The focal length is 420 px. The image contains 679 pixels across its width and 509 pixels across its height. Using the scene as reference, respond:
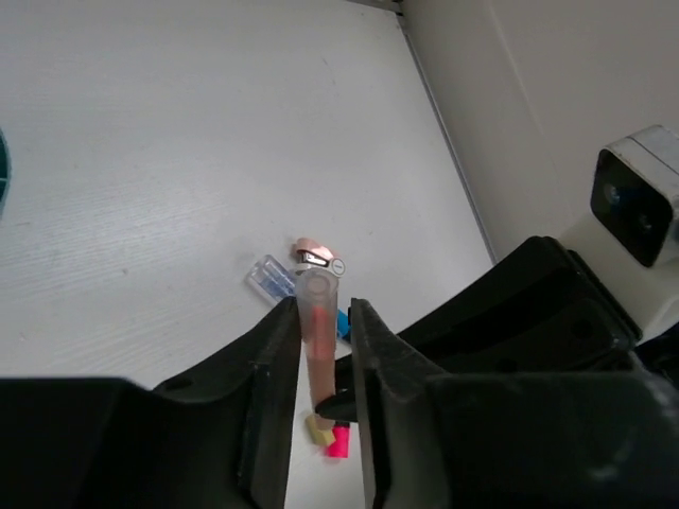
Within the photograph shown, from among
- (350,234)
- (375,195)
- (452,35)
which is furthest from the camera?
(452,35)

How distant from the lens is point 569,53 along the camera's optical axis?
69.7 cm

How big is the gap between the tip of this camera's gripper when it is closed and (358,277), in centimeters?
41.5

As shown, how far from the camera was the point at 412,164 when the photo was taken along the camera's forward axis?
718mm

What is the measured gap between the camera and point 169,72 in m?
0.444

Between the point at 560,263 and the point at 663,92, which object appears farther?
the point at 663,92

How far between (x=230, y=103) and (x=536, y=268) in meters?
0.423

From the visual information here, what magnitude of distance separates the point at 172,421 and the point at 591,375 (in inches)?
1.65

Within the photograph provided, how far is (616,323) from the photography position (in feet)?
0.529

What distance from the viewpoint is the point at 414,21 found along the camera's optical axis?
2.845ft

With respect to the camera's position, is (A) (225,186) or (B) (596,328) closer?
(B) (596,328)

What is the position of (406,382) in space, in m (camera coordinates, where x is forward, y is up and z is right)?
(0.074, -0.022, 0.012)

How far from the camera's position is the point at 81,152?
0.366 metres

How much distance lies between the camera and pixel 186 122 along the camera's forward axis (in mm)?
443

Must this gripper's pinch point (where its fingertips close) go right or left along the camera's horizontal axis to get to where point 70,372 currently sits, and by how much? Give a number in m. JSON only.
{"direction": "left", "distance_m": 0.209}

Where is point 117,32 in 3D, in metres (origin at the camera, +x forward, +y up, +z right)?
(0.415, 0.230, -0.228)

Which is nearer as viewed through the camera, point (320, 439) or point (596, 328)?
point (596, 328)

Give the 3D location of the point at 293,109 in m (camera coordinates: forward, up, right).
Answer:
(0.557, 0.203, -0.066)

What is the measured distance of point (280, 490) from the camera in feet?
0.353

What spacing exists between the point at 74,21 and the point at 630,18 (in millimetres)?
749

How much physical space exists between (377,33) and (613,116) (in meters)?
0.428

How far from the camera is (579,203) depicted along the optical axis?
756 mm

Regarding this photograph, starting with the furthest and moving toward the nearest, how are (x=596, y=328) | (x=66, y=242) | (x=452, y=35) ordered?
(x=452, y=35) → (x=66, y=242) → (x=596, y=328)

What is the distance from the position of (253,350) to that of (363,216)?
51.5cm

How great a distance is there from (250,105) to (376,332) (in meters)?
0.470

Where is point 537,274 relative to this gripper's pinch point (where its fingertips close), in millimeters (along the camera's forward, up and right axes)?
(28, 10, 89)

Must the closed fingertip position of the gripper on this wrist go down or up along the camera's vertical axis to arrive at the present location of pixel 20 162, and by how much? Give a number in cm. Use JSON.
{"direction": "up", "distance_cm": 9.6}
